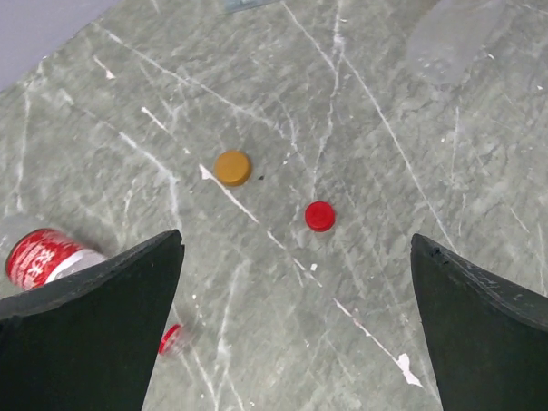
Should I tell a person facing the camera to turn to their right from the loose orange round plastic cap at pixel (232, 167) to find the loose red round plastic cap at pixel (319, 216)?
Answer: no
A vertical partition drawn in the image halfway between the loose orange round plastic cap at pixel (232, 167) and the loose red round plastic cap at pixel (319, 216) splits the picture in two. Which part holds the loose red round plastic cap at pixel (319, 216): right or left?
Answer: right
